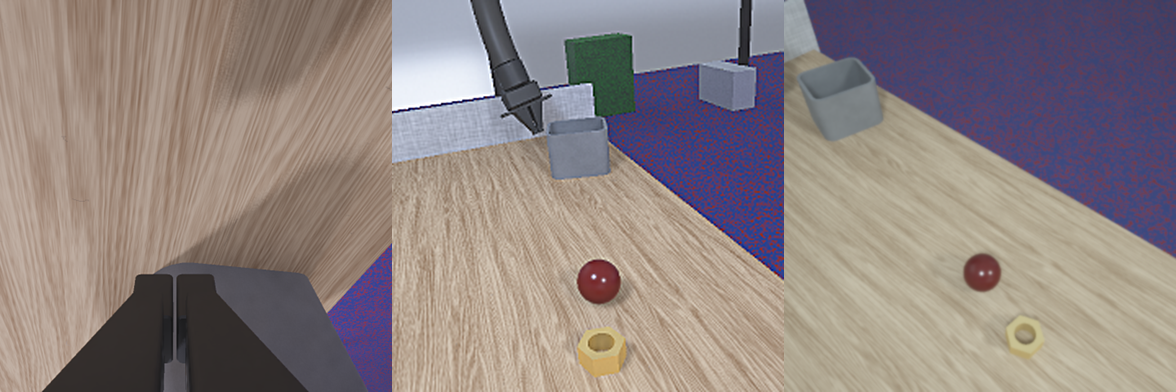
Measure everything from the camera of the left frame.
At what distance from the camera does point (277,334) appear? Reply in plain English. From where the picture was taken, point (277,334) is about 6.9 inches away.
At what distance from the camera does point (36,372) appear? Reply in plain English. From where the picture was taken, point (36,372) is about 9.2 inches away.
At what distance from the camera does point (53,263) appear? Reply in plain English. From where the picture was taken, point (53,263) is about 6.2 inches away.
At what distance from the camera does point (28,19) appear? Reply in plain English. From where the picture was taken, point (28,19) is about 3.4 inches away.
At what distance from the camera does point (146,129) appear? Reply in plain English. From where the picture was taken, point (146,129) is about 4.7 inches away.
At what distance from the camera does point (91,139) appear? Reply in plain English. From where the picture was taken, point (91,139) is about 4.6 inches away.
